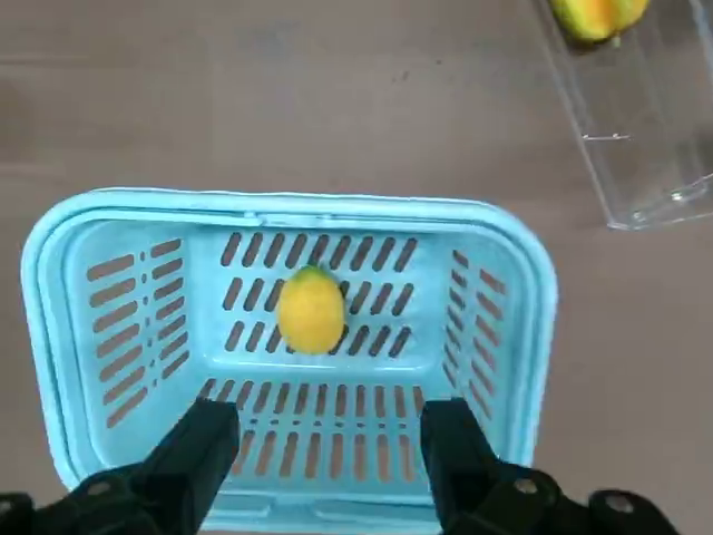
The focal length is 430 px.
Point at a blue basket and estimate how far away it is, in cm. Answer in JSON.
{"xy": [279, 204], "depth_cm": 24.5}
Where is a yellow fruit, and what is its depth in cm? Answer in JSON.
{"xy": [311, 312], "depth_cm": 39.1}
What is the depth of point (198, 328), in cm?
45.0
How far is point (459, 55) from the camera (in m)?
0.387
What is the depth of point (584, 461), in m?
0.489
